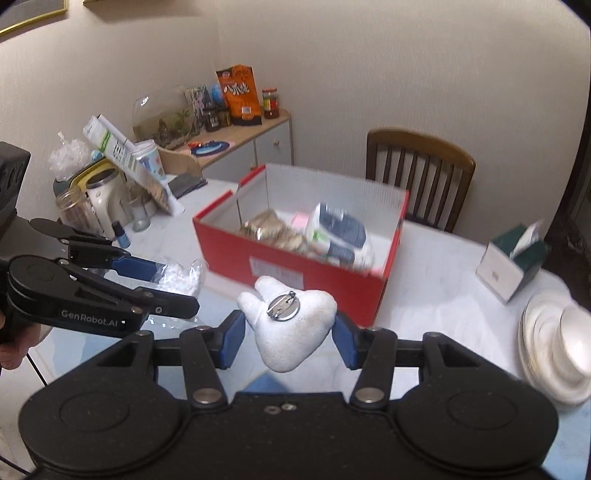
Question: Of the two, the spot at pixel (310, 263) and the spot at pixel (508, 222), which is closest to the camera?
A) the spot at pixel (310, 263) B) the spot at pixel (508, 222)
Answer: A

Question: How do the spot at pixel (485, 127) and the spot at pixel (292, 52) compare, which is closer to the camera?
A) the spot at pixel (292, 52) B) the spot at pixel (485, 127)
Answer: B

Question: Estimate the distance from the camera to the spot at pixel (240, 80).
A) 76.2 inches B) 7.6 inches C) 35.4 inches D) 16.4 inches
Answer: C

